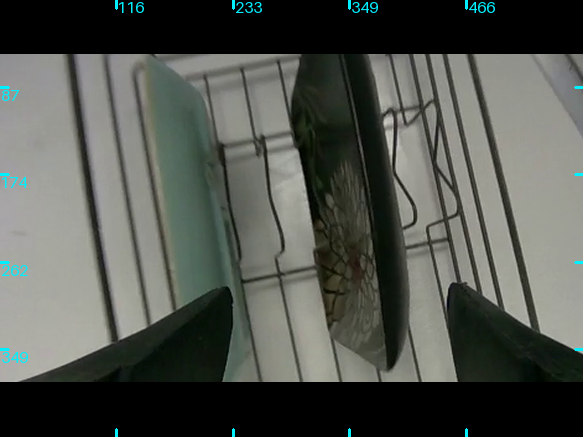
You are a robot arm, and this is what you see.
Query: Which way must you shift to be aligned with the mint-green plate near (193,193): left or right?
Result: left
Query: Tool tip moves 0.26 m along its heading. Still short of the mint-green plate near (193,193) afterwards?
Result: no
